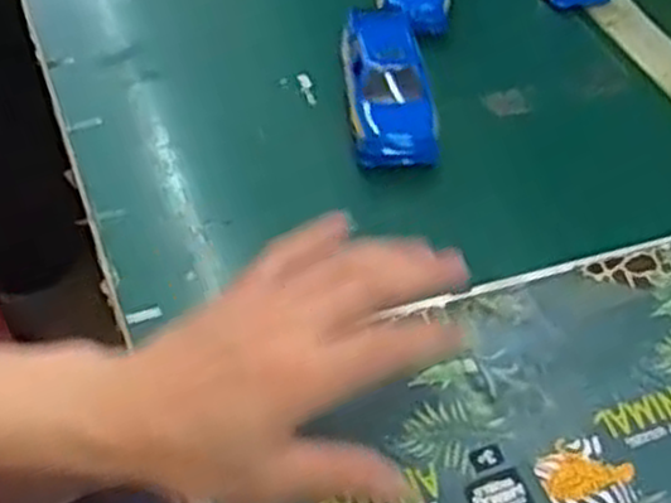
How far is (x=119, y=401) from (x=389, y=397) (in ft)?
0.46

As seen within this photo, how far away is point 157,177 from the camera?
24.13 inches

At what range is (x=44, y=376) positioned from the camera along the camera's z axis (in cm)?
42.9

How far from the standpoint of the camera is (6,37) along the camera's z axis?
0.94 m

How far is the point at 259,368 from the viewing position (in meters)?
0.44

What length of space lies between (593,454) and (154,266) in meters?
0.26

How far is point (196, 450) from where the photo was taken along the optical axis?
43.2 centimetres

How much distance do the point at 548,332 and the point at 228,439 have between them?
0.629ft

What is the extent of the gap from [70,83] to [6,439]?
1.066ft

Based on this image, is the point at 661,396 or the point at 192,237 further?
the point at 192,237

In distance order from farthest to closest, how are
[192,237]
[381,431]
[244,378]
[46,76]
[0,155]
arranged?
[0,155] → [46,76] → [192,237] → [381,431] → [244,378]

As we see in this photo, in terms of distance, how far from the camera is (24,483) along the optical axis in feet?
4.21

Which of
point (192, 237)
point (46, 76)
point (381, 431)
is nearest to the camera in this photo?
point (381, 431)

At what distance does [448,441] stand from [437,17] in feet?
1.16

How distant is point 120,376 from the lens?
1.430 ft

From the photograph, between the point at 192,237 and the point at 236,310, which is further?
the point at 192,237

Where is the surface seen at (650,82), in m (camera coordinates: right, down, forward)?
(0.226, -0.121, 0.698)

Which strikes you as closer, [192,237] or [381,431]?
[381,431]

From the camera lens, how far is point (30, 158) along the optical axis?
3.270 ft

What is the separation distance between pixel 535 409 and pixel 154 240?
0.766ft

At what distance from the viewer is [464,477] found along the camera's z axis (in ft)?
1.53

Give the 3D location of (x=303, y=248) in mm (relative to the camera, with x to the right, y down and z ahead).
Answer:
(-15, -1, 485)

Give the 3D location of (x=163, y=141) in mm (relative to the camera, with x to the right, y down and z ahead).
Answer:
(-108, -69, 635)
